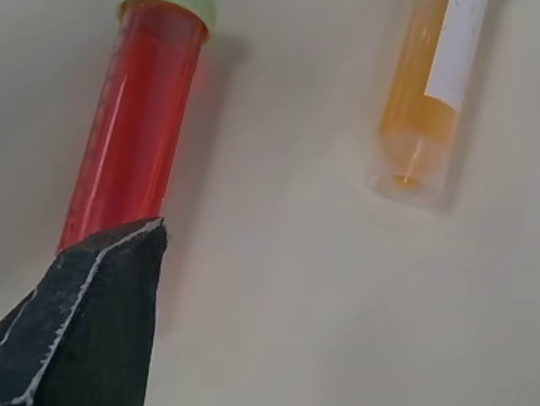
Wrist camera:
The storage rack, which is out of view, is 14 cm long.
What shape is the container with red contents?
A long cylinder
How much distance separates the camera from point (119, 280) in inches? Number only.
3.1
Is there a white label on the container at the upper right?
Yes, there is.
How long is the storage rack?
The storage rack is 14 cm long.
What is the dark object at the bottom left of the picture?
A gripper finger
